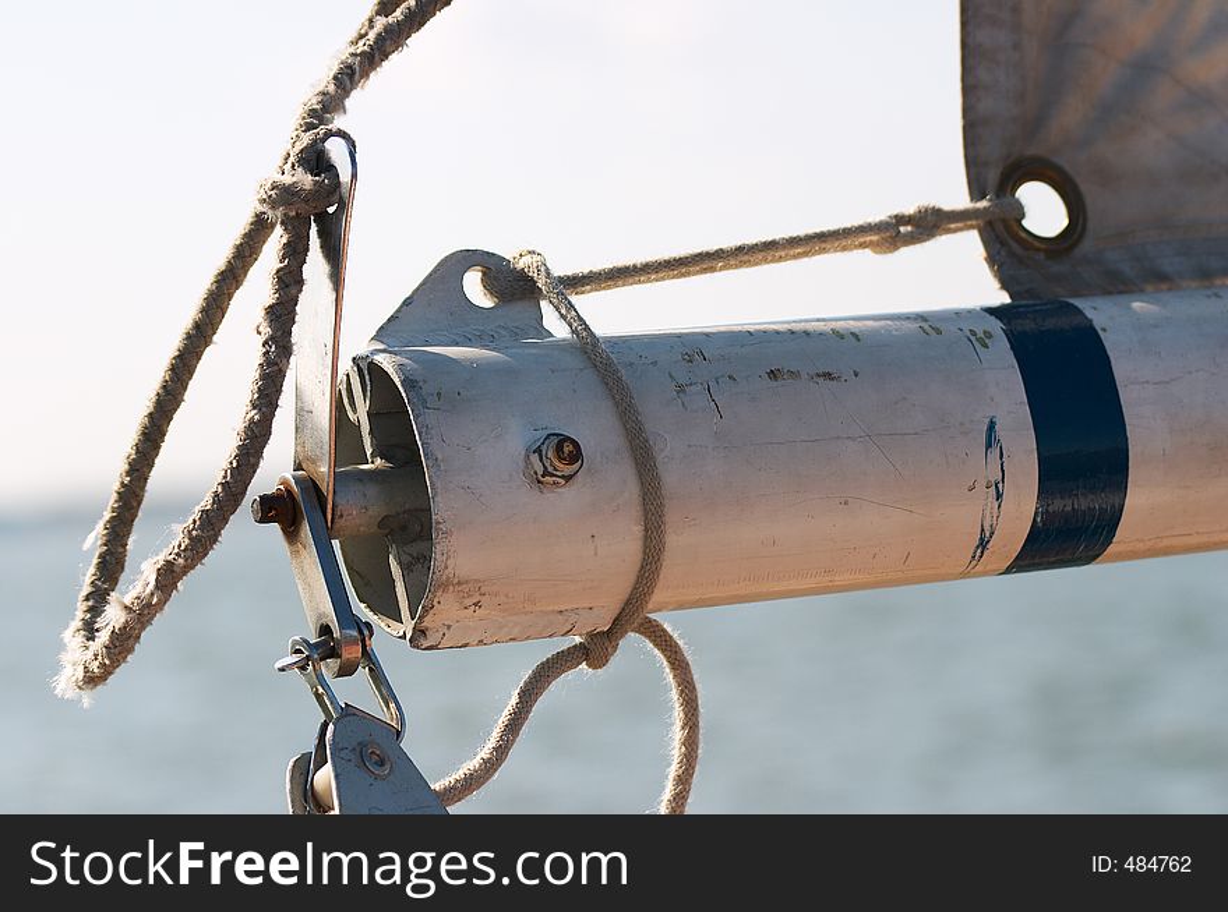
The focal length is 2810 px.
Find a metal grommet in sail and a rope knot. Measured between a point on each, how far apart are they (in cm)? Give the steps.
Metal grommet in sail: at (1058, 186), depth ≈ 106.0 cm
Rope knot: at (303, 177), depth ≈ 85.5 cm
Gap in the image plane ≈ 26.3 cm
Depth gap = 106.0 - 85.5 = 20.5 cm
Straight-line distance = sqrt(gap in the image plane^2 + depth gap^2) = sqrt(26.3^2 + 20.5^2) = 33.3 cm
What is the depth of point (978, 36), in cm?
105.5
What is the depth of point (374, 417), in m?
0.88
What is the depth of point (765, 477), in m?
0.87
